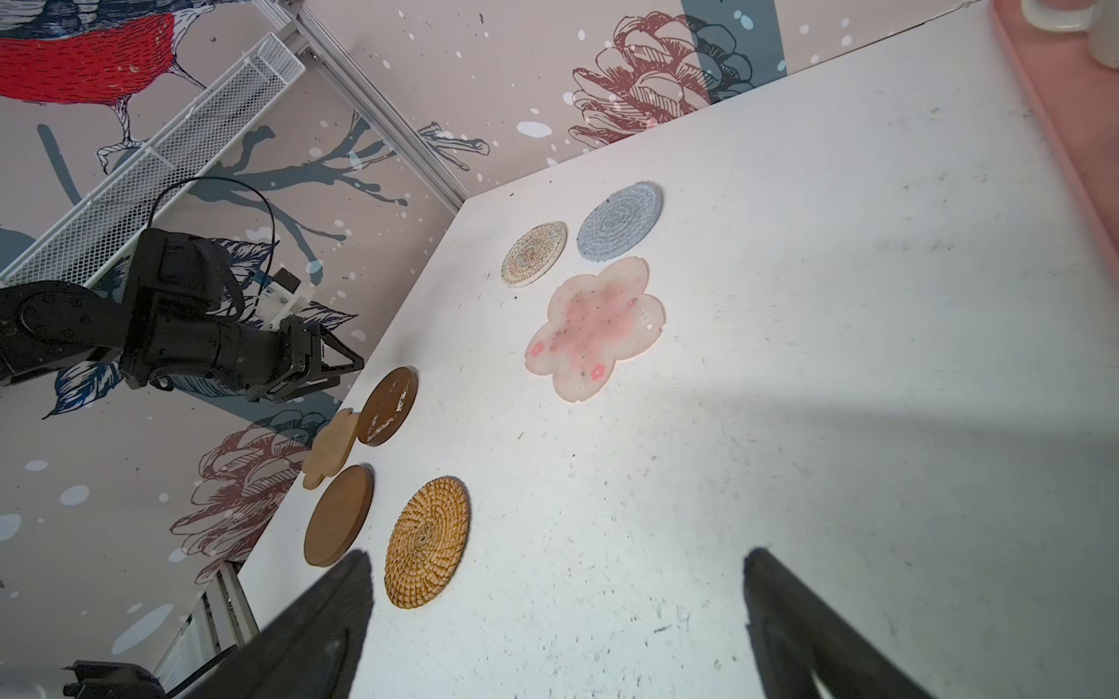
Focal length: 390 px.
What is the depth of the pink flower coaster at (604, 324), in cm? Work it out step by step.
Real span ≈ 13.9 cm
Edge pixels: (537, 374), (647, 279)
Span in the image = √((647 - 537)² + (374 - 279)²) = 145 px
Depth = focal length × real span / span in the image = 390 × 13.9 / 145 = 37.4 cm
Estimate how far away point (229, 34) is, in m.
0.59
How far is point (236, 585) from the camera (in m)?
0.55
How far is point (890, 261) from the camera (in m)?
0.26
